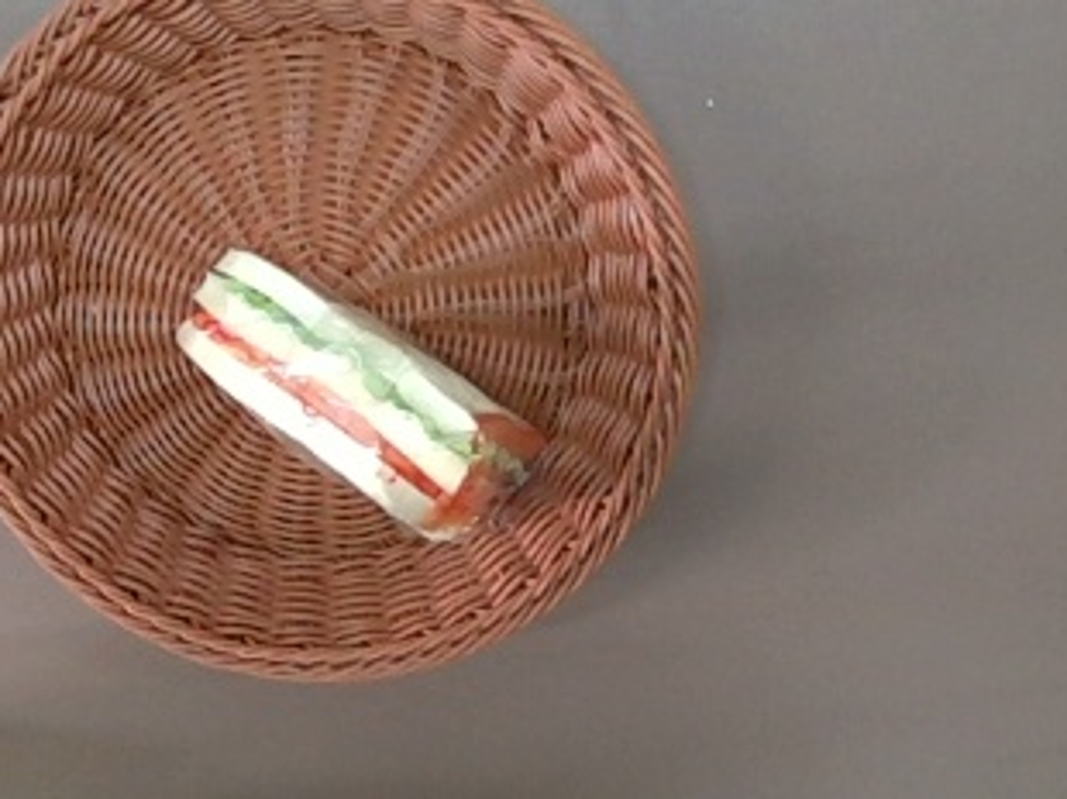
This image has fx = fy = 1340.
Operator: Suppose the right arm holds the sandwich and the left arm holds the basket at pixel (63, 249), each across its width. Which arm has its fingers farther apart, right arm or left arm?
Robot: left arm
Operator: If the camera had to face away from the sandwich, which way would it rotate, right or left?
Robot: right
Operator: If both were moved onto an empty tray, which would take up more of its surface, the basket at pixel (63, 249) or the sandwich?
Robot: the basket
